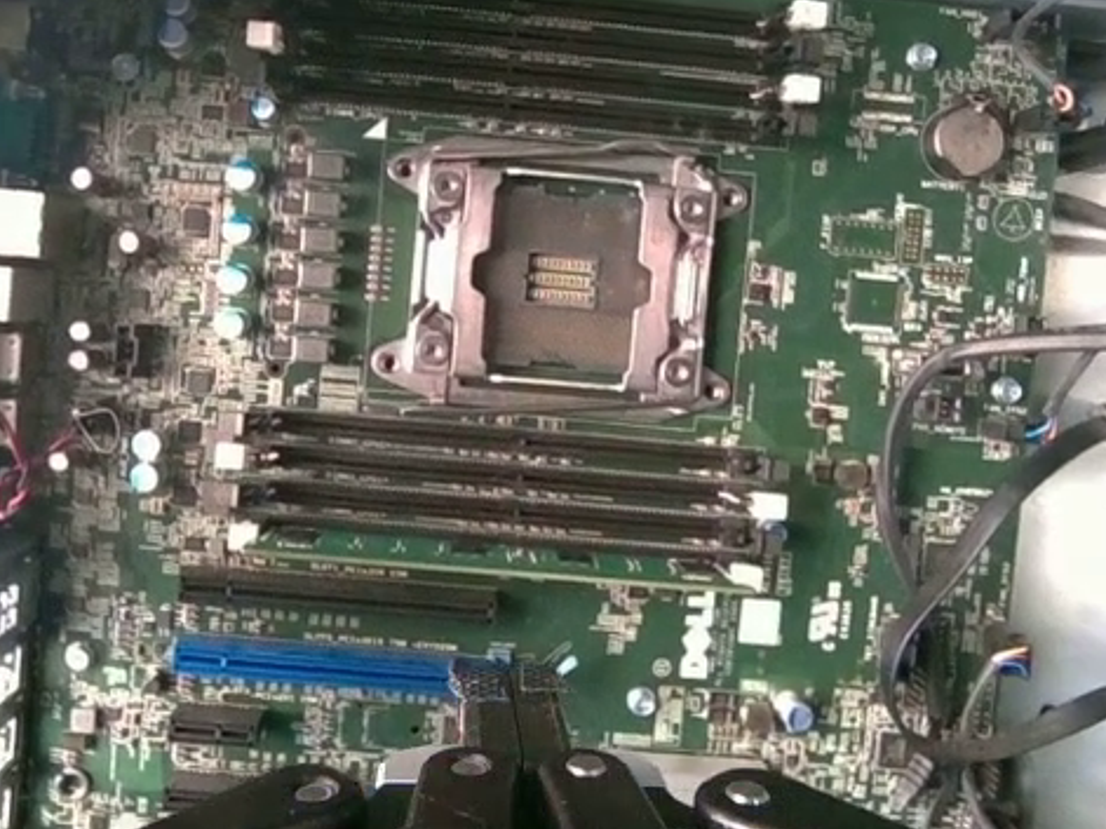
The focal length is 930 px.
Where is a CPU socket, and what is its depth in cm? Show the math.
Location: (564, 261)
Edge pixels: (417, 266), (707, 284)
Size in the image = sqrt((707 - 417)**2 + (284 - 266)**2) = 291 px
Physical size ~ 8.4 cm
Depth = focal length * physical size / size in the image = 930 * 8.4 / 291 = 26.8 cm
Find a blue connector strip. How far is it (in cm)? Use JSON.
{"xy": [203, 658], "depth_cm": 26.3}
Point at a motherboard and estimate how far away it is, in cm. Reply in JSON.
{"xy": [501, 294], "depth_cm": 26.8}
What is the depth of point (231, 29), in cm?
26.7
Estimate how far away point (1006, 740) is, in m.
0.27
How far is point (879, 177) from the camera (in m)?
0.27
